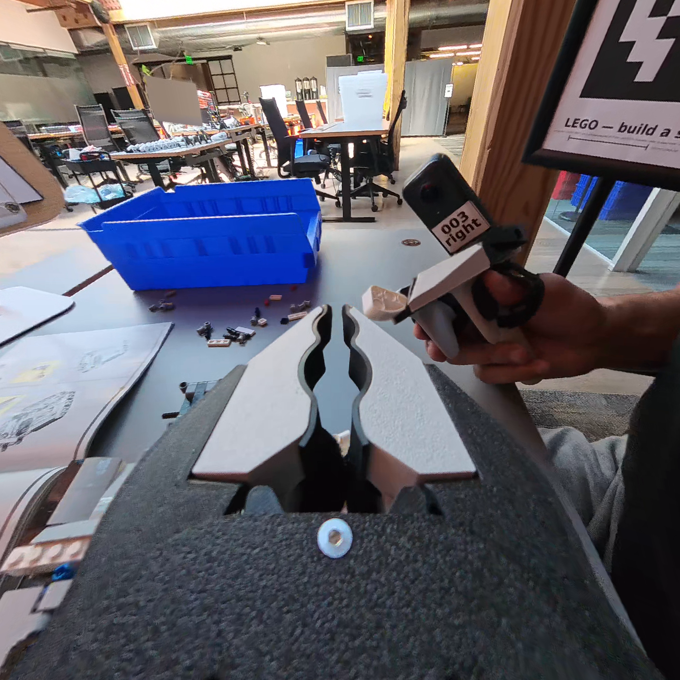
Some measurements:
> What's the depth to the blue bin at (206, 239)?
1.2 ft or so.
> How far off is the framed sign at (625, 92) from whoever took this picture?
That's 1.3 ft.
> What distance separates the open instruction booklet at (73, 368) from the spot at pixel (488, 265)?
I get 1.3 ft.
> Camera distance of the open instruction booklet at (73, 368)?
Roughly 1.0 ft from the viewpoint.
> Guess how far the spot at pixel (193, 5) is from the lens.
Estimated at 16.3 ft.
